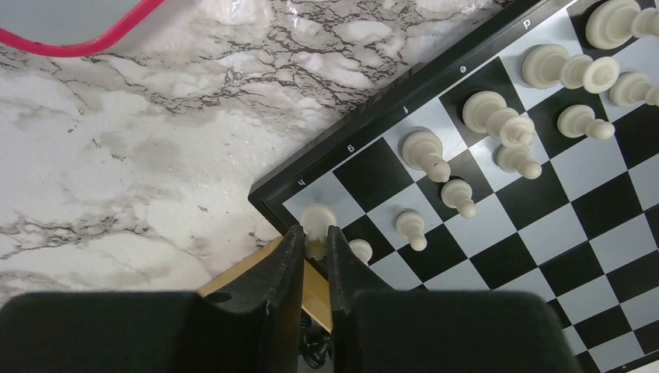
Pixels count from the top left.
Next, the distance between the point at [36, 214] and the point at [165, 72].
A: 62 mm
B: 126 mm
B: 126 mm
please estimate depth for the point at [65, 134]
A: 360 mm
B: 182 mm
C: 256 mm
B: 182 mm
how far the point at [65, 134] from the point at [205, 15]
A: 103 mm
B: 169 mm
A: 103 mm
